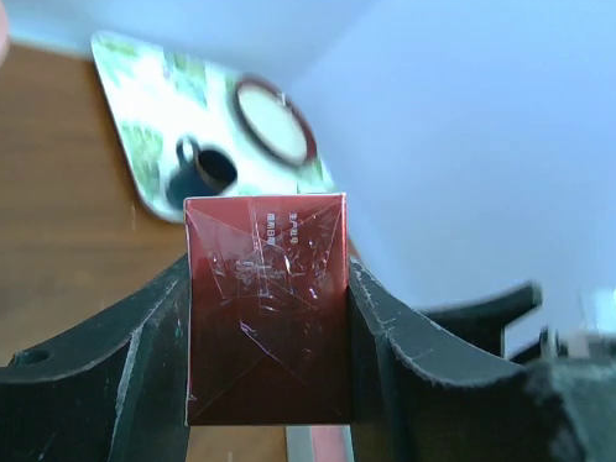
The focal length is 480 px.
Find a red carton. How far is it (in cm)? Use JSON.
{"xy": [269, 358], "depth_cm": 12.0}
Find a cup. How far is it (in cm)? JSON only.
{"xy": [205, 174], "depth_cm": 57.2}
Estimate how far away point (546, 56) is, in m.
0.769
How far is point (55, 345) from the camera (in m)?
0.079
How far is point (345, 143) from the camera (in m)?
0.982
